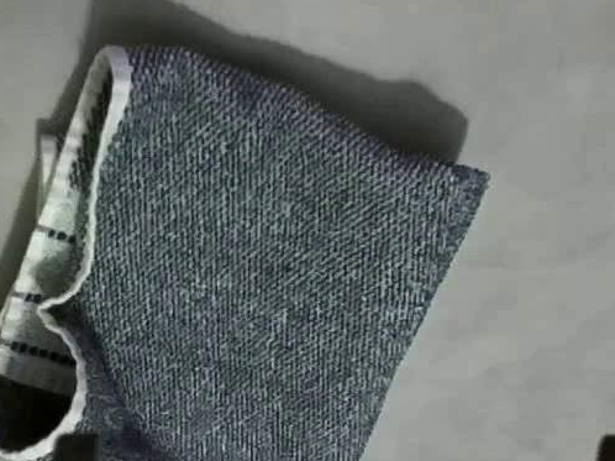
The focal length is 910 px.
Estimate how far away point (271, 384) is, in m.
0.484
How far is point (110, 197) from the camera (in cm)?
41.9
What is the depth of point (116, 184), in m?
0.416
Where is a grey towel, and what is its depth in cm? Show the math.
Position in the image: (245, 244)
Opposite edges: (29, 246), (382, 402)
Apparent span = √((382 - 29)² + (402 - 246)²) = 386 px
True span ≈ 20.2 cm
Distance from the camera = focal length × true span / apparent span = 910 × 20.2 / 386 = 47.6 cm
